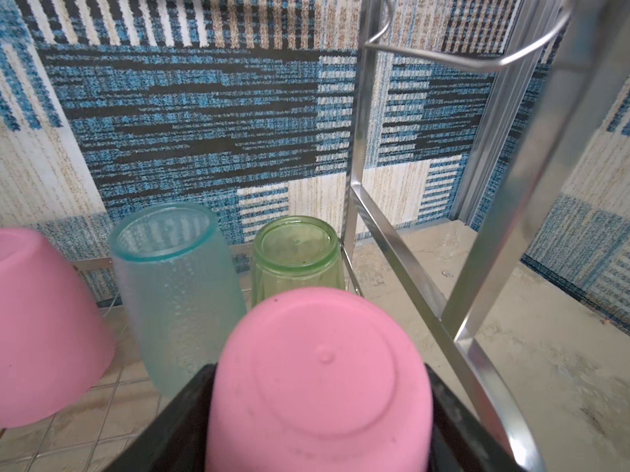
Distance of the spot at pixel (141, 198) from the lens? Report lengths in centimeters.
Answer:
30.1cm.
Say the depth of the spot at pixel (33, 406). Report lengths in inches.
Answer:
6.7in.
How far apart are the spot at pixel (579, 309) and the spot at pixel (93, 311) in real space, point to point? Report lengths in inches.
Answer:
20.6in.
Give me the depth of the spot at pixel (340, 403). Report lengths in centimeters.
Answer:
6.5cm.
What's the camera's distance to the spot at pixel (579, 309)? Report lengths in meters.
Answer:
0.341m.
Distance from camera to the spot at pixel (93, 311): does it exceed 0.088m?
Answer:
Yep.
